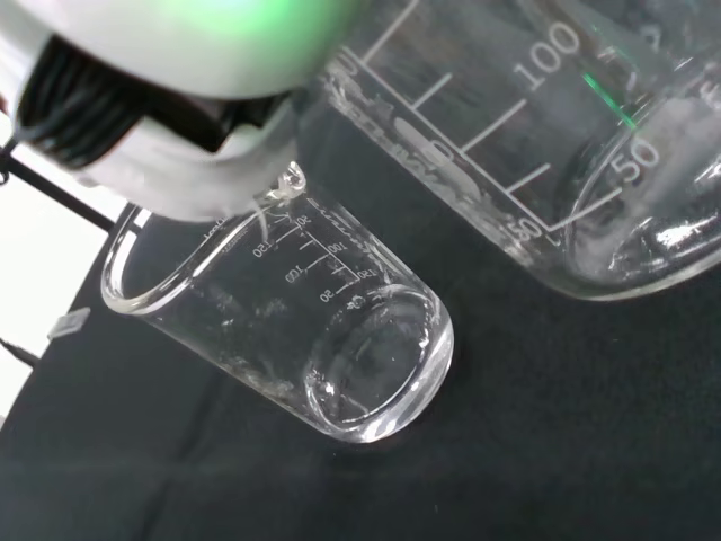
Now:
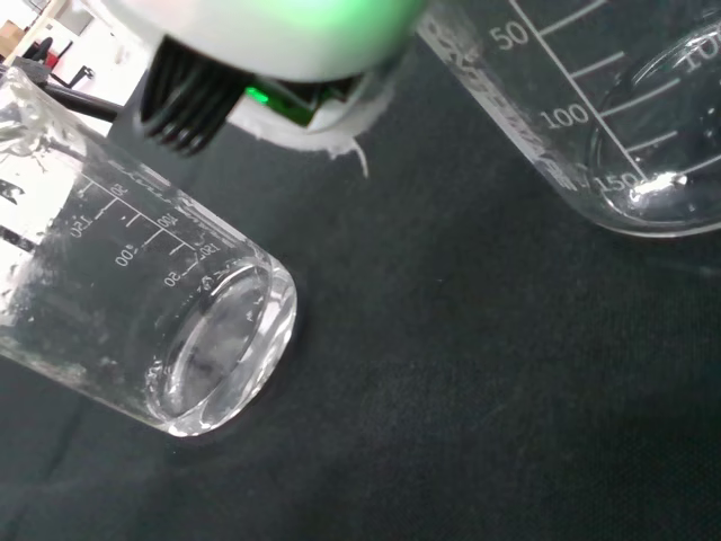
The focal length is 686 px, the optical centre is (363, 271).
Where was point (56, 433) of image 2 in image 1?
[184, 416]
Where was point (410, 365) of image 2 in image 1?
[592, 415]
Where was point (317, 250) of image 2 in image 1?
[467, 285]
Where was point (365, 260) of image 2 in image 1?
[526, 305]
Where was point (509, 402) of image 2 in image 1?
[705, 465]
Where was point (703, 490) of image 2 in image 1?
out of view
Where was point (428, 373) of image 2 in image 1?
[614, 425]
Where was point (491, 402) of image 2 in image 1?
[686, 463]
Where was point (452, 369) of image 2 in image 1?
[640, 425]
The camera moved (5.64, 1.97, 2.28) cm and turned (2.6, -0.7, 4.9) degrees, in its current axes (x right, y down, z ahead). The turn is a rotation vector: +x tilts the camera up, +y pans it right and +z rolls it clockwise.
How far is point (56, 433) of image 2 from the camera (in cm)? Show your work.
Match in image 1: (184, 416)
Lens distortion: small
Corrected for the turn = (184, 416) rotated by (-2.6, 0.7, -4.9) degrees = (205, 463)
Shift in x = 205 - 56 = 149 px
Pixels from centre = 205 - 363 = -158 px
Depth = (focal length · move right - pixels from centre · move ahead) / shift = (686 · 5.64 - (-158) · 2.28) / 149 = (3869.04 - (-360.24)) / 149 = 4229.28 / 149 = 28.4 cm
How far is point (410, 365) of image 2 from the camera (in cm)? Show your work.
Match in image 1: (592, 415)
Lens distortion: small
Corrected for the turn = (592, 415) rotated by (-2.6, 0.7, -4.9) degrees = (617, 428)
Shift in x = 617 - 410 = 207 px
Pixels from centre = 617 - 363 = 254 px
Depth = (focal length · move right - pixels from centre · move ahead) / shift = (686 · 5.64 - 254 · 2.28) / 207 = (3869.04 - 579.12) / 207 = 3289.92 / 207 = 15.9 cm
